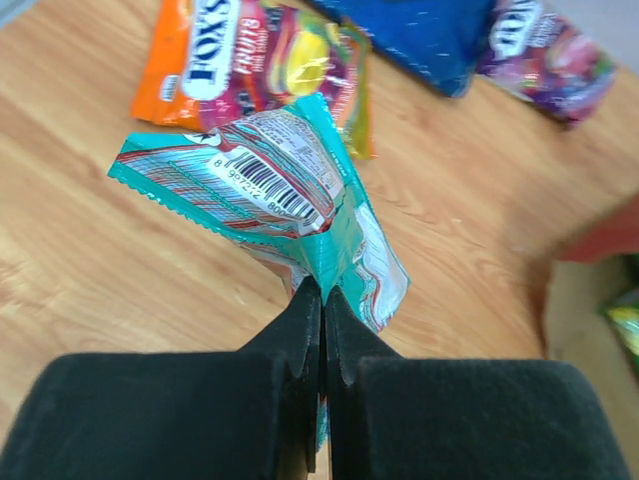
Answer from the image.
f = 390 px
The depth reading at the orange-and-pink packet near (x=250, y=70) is 28.7 centimeters.
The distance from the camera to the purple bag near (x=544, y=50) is 37.7 centimeters.
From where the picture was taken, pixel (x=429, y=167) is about 34.1 centimeters away.
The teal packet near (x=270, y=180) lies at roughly 11.7 centimeters from the camera.
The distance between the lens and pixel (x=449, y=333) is 30.8 centimeters.
